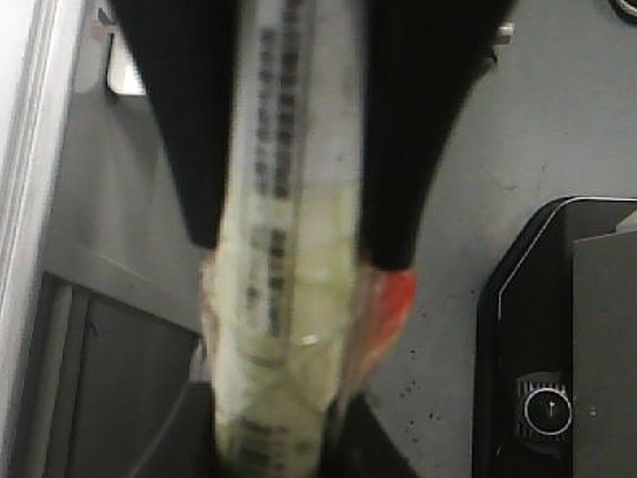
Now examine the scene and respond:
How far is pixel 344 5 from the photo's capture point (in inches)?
2.73

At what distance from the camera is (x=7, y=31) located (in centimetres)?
27.7

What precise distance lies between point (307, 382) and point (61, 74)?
23.6 centimetres

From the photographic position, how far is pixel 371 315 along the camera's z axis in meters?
0.094

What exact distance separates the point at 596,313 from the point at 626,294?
0.221ft

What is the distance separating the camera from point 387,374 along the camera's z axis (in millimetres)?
1099

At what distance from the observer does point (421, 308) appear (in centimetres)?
112.0

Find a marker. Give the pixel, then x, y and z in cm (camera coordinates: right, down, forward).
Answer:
(281, 268), at (-0.4, 0.3, 8.0)

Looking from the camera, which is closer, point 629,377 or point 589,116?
point 629,377

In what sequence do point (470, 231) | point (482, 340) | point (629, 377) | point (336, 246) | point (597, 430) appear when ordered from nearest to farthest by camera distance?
point (336, 246)
point (629, 377)
point (597, 430)
point (482, 340)
point (470, 231)

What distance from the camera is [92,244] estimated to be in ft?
1.350

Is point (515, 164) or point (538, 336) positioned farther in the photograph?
point (515, 164)

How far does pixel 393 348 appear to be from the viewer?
1107 millimetres

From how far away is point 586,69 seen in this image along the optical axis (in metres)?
1.205

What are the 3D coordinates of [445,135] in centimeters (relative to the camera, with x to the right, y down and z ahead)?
(1.2, -1.0, 7.5)

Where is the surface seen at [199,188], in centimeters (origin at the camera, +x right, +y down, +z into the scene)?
(-1.3, -0.5, 8.4)

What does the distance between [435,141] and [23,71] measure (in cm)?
24.3

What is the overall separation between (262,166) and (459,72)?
0.020m
